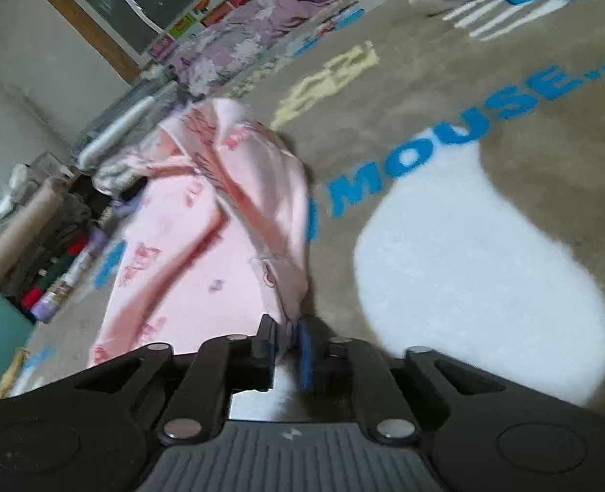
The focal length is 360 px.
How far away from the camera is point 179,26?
1.535 m

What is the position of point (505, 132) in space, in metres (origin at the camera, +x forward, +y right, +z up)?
(0.136, 0.090, 0.049)

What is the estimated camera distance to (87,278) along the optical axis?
529mm

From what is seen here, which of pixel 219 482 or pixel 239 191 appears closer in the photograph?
pixel 219 482

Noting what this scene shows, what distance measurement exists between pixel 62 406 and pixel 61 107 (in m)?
2.570

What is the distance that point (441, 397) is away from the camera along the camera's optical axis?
65mm

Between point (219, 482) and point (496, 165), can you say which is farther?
point (496, 165)

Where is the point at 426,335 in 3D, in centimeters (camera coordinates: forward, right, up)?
(10.8, 3.9, -2.8)

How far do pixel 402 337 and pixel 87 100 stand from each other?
2.406 meters

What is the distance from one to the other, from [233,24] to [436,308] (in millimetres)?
1670

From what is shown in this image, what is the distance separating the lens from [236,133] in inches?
7.68

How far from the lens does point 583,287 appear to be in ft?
0.260

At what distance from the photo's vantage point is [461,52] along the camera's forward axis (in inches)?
8.31

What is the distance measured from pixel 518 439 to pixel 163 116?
2.139 feet

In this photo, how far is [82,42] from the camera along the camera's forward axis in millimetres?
1582

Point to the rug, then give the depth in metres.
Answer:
(537,182), 0.111 metres

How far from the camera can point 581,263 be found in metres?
0.083

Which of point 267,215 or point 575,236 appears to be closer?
point 575,236

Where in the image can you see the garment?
[216, 250]
